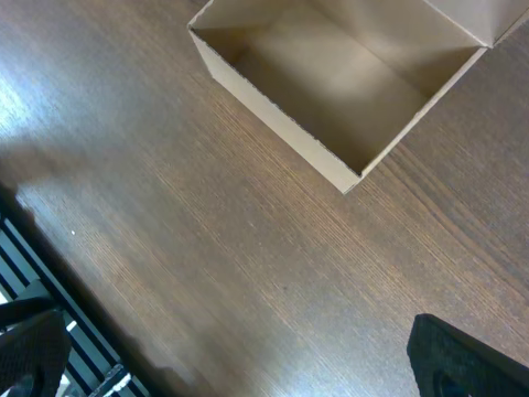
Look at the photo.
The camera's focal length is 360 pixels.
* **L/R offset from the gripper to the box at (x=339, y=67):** right: 10.3 cm
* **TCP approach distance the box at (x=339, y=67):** 33.0 cm
